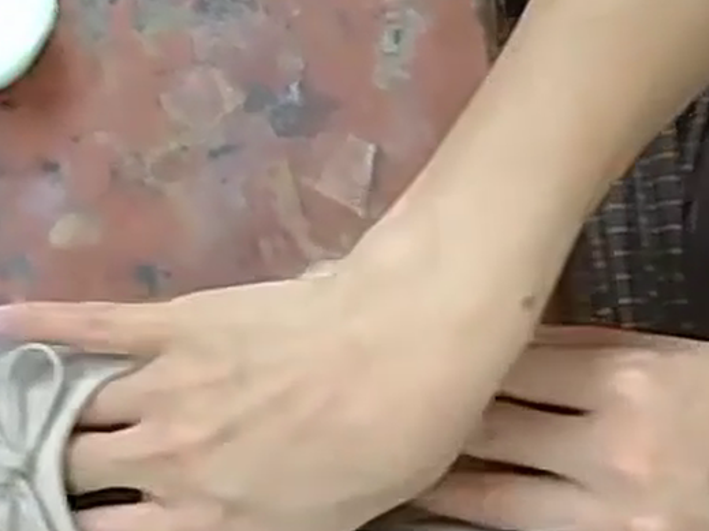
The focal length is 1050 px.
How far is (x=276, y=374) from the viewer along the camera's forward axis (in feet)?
0.951

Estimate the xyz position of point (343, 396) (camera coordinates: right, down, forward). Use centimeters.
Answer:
(-0.3, 3.4, 28.2)

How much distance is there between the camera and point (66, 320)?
31.5 centimetres

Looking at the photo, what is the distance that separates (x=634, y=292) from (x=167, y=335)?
216 mm

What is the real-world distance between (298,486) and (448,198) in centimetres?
8.8

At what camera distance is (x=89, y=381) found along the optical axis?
12.60 inches

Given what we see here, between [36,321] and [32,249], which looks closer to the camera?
[36,321]

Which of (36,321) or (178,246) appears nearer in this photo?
(36,321)

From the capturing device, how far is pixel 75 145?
0.381 meters

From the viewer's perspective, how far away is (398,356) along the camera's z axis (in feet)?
0.914

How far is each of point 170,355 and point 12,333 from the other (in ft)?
0.159

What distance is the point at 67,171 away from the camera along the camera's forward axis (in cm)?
37.8

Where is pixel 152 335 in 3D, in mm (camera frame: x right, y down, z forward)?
(-60, 20, 313)

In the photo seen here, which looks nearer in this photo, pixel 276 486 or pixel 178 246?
pixel 276 486

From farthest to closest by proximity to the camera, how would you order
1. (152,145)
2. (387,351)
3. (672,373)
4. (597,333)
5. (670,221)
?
(670,221)
(152,145)
(597,333)
(672,373)
(387,351)

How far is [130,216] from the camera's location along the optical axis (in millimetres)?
375

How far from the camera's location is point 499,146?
0.951 feet

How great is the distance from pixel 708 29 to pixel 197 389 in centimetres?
18.1

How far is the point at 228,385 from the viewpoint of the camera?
29.5 centimetres

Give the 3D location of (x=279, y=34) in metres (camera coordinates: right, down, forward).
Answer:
(-0.029, -0.090, 0.402)

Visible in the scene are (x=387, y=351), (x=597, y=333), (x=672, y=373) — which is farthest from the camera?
(x=597, y=333)

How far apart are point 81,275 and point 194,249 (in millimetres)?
40

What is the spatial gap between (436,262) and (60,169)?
0.165 metres
